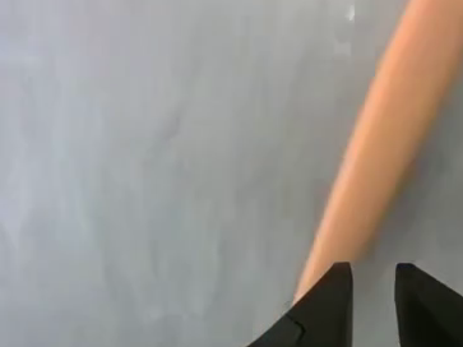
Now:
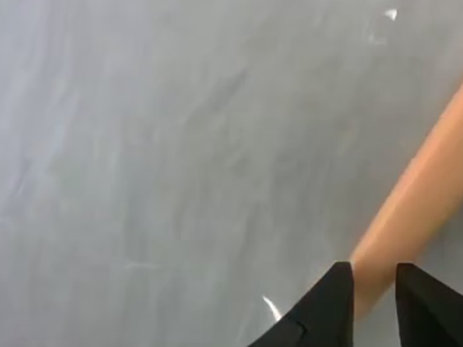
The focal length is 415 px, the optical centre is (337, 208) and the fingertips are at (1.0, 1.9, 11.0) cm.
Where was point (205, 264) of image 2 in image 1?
[187, 288]
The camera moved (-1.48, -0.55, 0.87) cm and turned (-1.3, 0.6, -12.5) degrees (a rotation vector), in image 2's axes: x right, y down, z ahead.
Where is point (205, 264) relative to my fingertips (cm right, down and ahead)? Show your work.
Match in image 1: (187, 288)
Lens distortion: small
Corrected for the turn = (187, 288) rotated by (1.3, -0.6, 12.5) degrees = (170, 244)
Shift in x = 170 - 205 = -35 px
Pixels from centre = 170 - 337 = -167 px
Depth = (focal length * move right - pixels from centre * move ahead) / shift = (415 * (-1.48) - (-167) * 0.87) / (-35) = (-614.2 - (-145.29)) / (-35) = -468.91 / (-35) = 13.4 cm
Right of the camera = (x - centre x) * depth / focal length = (205 - 337) * 13.4 / 415 = -4.3 cm
Down from the camera = (y - centre y) * depth / focal length = (264 - 208) * 13.4 / 415 = 1.8 cm
From the fingertips = (right, down, depth) - fingertips = (-4.3, 1.8, 13.4) - (1.0, 1.9, 11.0) = (-5.3, -0.1, 2.4) cm
Would closing now pinch that exact spot? no
